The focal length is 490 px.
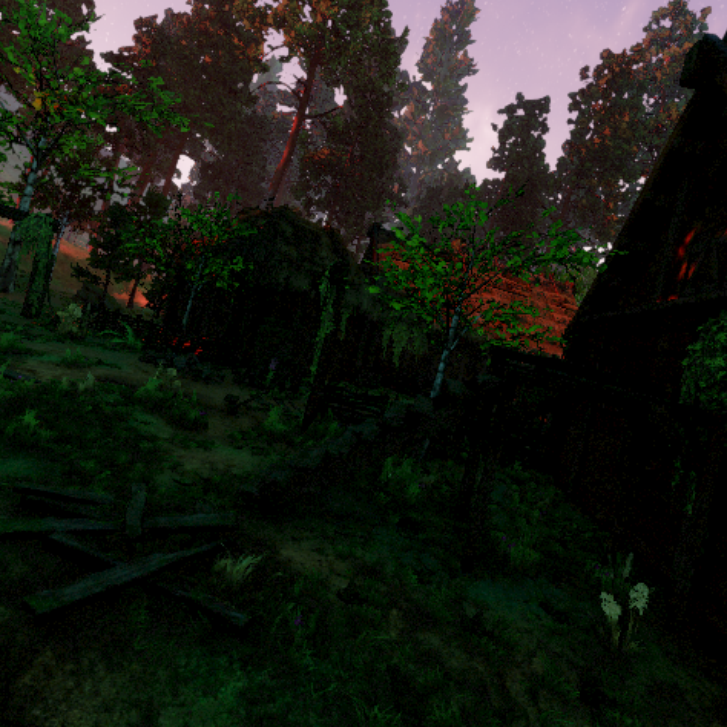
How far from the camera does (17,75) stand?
1796 inches

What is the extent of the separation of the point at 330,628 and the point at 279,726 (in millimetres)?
843

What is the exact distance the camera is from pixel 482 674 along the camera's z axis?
3.84 metres

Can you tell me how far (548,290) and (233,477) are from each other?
83.5 feet

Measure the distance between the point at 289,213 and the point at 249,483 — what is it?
15.5 metres

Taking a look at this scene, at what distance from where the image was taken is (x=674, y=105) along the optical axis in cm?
5460

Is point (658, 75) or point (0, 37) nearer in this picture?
point (0, 37)

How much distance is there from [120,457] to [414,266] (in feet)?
16.0

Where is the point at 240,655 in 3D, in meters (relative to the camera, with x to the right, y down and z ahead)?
(-0.81, 1.92, 3.44)

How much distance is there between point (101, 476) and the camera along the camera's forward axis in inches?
211

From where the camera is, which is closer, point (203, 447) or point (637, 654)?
point (637, 654)

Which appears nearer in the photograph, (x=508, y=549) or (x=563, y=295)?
(x=508, y=549)

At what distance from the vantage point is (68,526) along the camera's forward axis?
14.0 feet

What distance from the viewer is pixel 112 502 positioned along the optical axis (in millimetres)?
4840

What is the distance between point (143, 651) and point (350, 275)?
18.2m

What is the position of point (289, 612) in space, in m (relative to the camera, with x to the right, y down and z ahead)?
(-0.52, 1.74, 3.62)

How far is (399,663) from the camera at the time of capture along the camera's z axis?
3.72 metres

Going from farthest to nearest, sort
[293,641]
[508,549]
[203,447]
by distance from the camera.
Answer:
[203,447], [508,549], [293,641]

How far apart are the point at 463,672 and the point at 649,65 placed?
89.0 metres

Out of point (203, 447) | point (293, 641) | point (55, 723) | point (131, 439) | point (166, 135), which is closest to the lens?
point (55, 723)

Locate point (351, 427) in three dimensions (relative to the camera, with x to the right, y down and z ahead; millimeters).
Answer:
(-150, 850, 6842)

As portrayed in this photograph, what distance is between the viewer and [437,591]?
4750mm

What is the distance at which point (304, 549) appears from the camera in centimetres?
492
